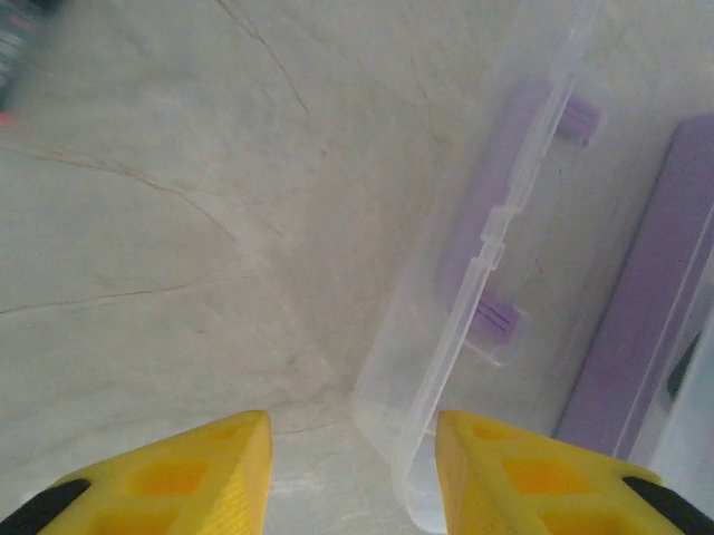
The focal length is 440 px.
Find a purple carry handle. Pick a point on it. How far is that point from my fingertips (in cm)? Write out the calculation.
Where the fingertips would meet: at (354, 434), depth ≈ 9.3 cm
Purple carry handle: at (606, 411), depth ≈ 24.8 cm
Forward = object depth − fingertip depth = 24.8 − 9.3 = 15.5 cm
Right of the fingertips ≈ 14.5 cm
Down from the fingertips ≈ 4.7 cm
Distance = √(forward² + right² + down²) = √(15.5² + 14.5² + 4.7²) = 21.7 cm
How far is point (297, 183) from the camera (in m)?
0.162
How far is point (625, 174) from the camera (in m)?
0.267
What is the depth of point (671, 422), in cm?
23.2
